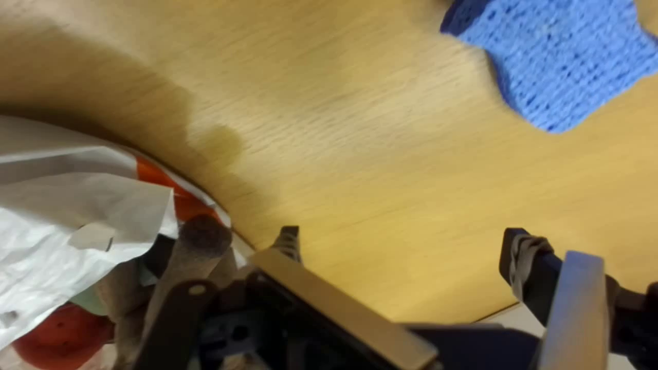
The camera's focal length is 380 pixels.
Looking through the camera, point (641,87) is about 22 centimeters away.
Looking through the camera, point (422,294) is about 43 centimeters away.
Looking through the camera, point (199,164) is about 25 centimeters away.
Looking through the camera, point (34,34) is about 18 centimeters away.
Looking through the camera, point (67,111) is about 21 centimeters away.
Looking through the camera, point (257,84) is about 21 centimeters away.
